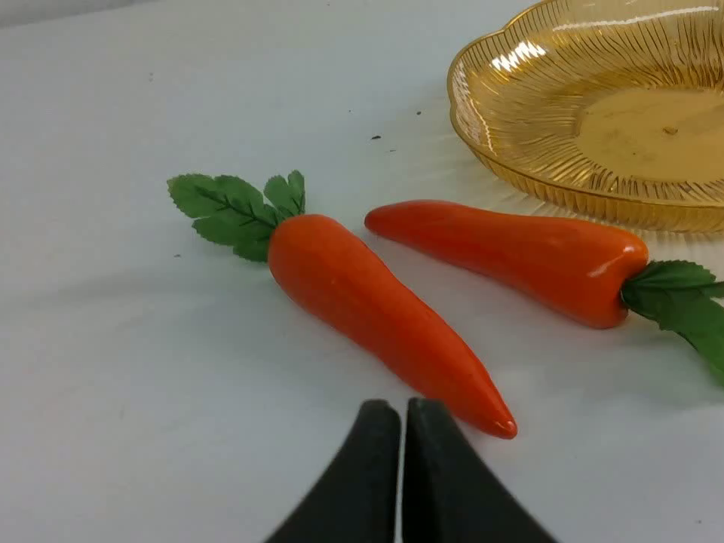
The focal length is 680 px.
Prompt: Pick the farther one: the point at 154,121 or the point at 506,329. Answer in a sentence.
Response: The point at 154,121 is farther.

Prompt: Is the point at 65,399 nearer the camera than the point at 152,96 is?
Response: Yep

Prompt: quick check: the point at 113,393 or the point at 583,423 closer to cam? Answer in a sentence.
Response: Pretty sure it's the point at 583,423.

